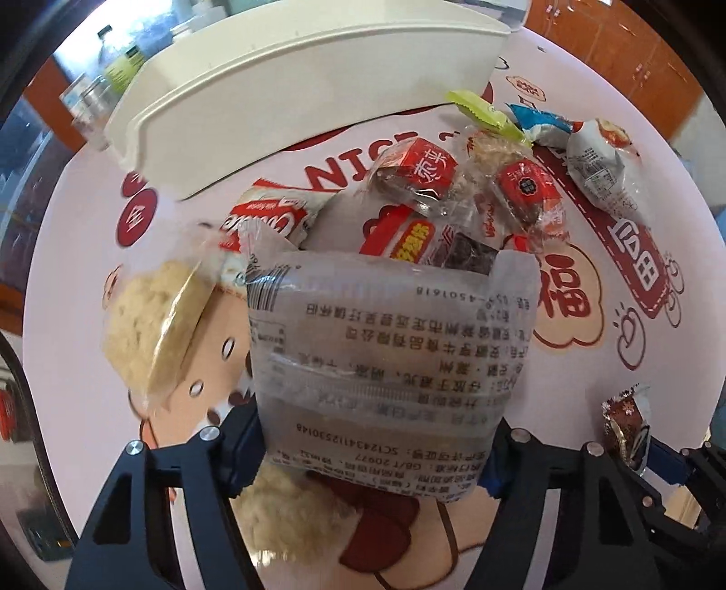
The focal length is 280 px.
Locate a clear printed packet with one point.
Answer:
[390,363]

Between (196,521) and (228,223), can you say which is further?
(228,223)

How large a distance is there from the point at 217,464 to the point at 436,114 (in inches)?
10.17

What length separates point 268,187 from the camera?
160 mm

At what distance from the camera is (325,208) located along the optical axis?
16.0 cm

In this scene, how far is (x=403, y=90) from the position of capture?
0.524 ft

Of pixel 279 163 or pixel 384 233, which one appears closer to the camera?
pixel 384 233

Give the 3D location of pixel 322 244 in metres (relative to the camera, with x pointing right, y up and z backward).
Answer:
(-0.022, 0.036, -0.153)

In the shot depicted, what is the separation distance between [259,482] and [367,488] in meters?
0.054

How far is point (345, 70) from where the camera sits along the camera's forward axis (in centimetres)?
12.7

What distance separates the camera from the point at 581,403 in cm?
12.0

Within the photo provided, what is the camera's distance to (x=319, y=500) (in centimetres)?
9.2

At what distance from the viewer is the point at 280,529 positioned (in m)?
0.083

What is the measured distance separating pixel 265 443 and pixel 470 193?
148 mm

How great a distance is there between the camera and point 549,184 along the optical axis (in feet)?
0.385

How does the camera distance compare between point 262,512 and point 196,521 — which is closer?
point 196,521

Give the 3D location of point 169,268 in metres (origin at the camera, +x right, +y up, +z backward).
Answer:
(-0.100, 0.020, -0.120)

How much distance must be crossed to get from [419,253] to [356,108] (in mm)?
130
